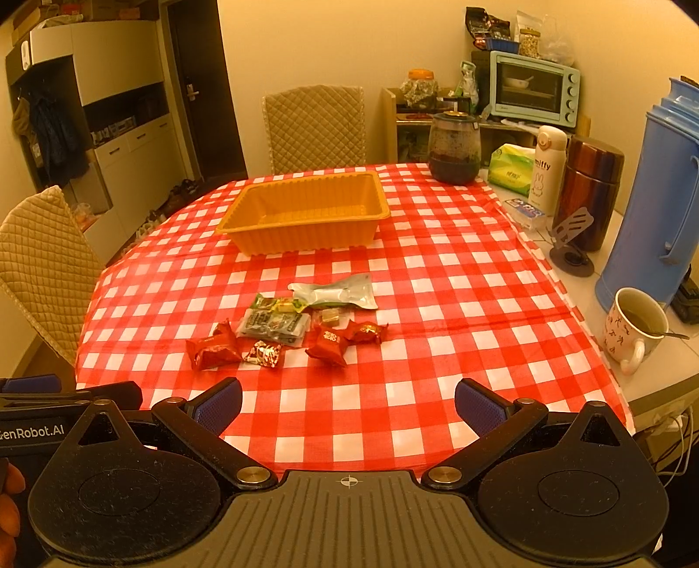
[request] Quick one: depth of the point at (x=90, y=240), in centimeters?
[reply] Its depth is about 174.5 cm.
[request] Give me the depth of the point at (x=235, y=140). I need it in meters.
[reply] Close to 2.933 m.
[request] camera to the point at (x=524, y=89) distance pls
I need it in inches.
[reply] Depth: 41.0 in.
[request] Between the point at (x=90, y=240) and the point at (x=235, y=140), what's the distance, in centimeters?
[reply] Close to 183.3 cm.
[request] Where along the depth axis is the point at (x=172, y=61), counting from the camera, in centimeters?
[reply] It's roughly 225.4 cm from the lens.
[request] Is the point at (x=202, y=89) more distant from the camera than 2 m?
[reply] yes
